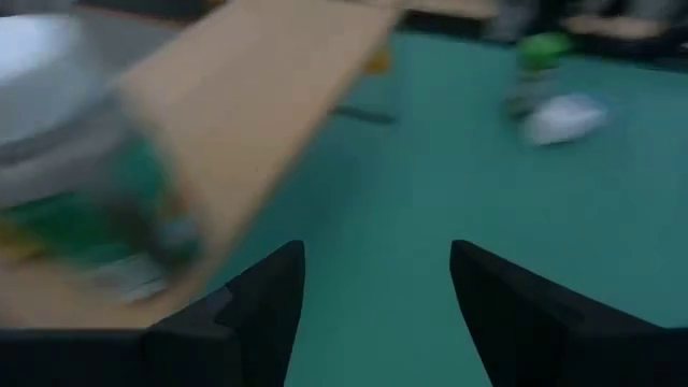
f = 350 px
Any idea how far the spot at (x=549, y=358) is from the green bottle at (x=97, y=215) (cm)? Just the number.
14.4
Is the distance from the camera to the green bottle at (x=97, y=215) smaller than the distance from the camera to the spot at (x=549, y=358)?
no
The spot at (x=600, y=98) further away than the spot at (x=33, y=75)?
yes
